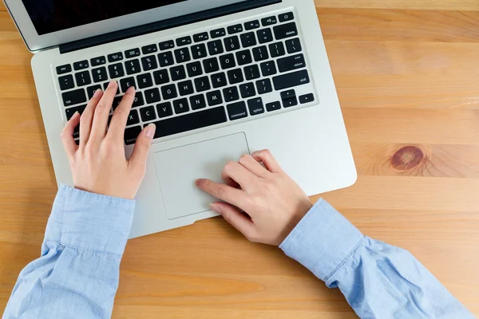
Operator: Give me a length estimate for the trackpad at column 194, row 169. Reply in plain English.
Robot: In the real world, the longest dimension of the trackpad at column 194, row 169 is about 11.6 centimeters.
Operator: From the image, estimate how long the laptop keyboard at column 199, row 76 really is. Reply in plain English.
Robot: The overall length of the laptop keyboard at column 199, row 76 works out to 27.3 centimeters.
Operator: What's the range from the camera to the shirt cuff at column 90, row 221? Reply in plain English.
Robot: The depth of the shirt cuff at column 90, row 221 is 83.4 centimeters.
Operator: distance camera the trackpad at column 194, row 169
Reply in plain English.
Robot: The distance from the camera to the trackpad at column 194, row 169 is 86.2 centimeters.
